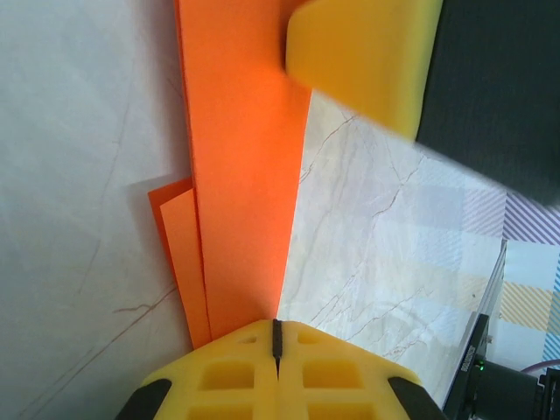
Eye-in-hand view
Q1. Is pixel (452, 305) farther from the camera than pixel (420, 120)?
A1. Yes

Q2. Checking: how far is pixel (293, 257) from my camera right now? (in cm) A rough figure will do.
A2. That's 10cm.

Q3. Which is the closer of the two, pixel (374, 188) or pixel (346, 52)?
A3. Pretty sure it's pixel (346, 52).

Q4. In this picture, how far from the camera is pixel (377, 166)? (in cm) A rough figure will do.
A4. Looks like 14cm.

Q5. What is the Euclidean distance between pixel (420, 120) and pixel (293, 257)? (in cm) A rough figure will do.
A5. I'd say 5cm.

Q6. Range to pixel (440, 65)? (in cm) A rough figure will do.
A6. 6cm from the camera.

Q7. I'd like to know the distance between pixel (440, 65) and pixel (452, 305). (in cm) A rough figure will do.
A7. 30cm

